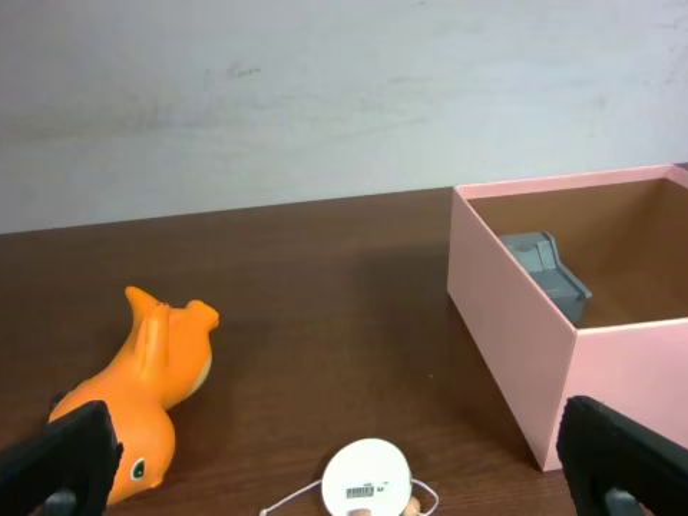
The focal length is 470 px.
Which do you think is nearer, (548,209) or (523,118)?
(548,209)

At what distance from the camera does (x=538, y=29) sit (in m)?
0.552

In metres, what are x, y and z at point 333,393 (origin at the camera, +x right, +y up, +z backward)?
(-0.008, -0.096, -0.330)

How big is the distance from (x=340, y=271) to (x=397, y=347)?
126mm

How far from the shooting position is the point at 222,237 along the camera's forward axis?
0.552m

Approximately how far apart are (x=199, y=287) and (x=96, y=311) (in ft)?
0.315

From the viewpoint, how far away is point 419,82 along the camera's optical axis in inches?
22.32

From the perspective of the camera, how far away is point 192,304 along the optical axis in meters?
0.336

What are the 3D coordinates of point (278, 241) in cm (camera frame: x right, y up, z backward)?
(-7.5, 1.9, -53.2)

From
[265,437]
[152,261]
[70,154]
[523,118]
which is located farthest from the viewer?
[523,118]

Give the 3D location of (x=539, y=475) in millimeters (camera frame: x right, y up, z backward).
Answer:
(112, -124, -265)

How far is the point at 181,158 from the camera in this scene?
580 millimetres

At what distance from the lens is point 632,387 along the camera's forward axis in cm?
24.4

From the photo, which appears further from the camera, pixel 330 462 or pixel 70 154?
pixel 70 154

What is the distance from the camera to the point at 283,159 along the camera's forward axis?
1.952ft

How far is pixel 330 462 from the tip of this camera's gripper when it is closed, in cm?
19.2

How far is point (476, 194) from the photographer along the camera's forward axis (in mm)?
379

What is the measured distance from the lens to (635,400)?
25.0 cm

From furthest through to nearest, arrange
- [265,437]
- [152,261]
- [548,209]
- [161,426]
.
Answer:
[152,261] > [548,209] > [265,437] > [161,426]

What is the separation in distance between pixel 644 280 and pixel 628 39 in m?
0.334

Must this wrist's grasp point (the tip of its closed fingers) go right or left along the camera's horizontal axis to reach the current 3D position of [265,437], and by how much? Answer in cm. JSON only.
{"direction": "left", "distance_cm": 5.0}

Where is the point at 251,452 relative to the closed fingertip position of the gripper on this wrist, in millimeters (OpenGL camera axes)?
(-57, -88, -195)

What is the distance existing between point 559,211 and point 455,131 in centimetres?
24.6

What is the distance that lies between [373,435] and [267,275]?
0.721 ft

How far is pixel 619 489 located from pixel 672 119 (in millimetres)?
714

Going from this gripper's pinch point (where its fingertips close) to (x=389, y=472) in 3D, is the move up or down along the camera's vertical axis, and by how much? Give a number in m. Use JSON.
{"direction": "down", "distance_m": 0.084}
